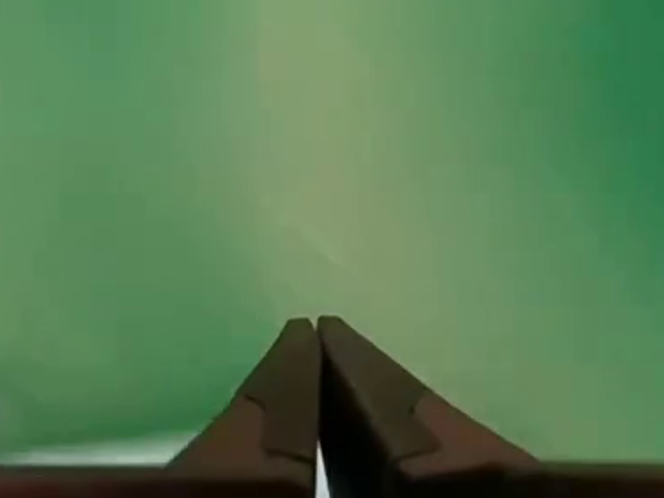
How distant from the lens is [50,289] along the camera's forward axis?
0.609 feet

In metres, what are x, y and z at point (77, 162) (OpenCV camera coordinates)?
(-0.090, -0.031, 0.193)

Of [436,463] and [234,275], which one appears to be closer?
[436,463]

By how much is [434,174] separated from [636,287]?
0.085 metres

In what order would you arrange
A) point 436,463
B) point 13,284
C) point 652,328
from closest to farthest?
point 436,463 < point 13,284 < point 652,328

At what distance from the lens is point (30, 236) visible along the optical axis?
0.187 meters

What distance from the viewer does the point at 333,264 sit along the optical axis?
0.674ft

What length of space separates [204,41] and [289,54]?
0.103 ft

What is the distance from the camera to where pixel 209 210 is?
0.200 metres

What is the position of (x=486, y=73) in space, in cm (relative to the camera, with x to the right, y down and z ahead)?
(5.7, -6.6, 22.6)

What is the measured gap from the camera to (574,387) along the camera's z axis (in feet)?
0.711

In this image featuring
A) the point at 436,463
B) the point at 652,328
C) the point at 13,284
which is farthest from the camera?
the point at 652,328

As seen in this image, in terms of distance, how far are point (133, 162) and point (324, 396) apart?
0.141 meters

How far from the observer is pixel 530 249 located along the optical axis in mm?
221

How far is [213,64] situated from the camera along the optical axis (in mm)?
207

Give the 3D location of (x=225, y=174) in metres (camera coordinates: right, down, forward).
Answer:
(-0.038, -0.026, 0.202)

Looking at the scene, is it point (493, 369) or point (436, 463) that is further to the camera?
point (493, 369)

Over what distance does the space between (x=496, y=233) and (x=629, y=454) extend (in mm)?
91

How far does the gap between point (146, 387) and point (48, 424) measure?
0.113ft

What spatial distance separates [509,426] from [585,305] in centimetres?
5.2

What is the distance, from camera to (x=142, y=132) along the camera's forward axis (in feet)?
0.651

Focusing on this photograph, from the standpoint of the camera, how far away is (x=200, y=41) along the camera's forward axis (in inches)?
8.16
